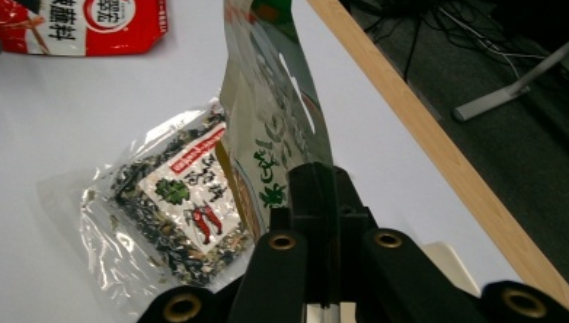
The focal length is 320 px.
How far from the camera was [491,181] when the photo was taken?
51.26 inches

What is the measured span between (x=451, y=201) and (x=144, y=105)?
1.314ft

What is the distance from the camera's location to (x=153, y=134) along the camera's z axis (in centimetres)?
36.1

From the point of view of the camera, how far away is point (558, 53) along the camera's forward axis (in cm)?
129.8

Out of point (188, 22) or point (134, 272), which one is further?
point (188, 22)

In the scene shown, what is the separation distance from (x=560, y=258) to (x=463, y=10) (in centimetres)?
134.2

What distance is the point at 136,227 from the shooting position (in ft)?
1.000

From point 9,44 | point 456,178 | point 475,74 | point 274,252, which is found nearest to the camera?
point 274,252

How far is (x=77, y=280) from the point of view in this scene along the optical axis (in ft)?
0.941

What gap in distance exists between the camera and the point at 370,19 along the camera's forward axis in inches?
61.93

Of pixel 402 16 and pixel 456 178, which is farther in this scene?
pixel 402 16

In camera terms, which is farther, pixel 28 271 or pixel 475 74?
pixel 475 74

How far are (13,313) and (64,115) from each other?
0.199 m

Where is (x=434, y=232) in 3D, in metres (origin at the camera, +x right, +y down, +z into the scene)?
(0.183, 0.086, 0.381)

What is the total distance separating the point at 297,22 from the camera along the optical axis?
487mm

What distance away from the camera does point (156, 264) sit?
0.969 ft

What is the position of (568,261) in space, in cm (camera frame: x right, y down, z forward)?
(111.0, 39.0, 121.0)

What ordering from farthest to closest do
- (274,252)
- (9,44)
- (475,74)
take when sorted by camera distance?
(475,74), (9,44), (274,252)

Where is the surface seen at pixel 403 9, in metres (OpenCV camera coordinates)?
(0.608, -0.774, 1.610)

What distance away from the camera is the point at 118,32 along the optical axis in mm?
406

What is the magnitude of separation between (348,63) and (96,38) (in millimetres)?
339

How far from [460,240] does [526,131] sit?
4.699ft

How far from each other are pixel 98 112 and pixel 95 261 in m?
0.166
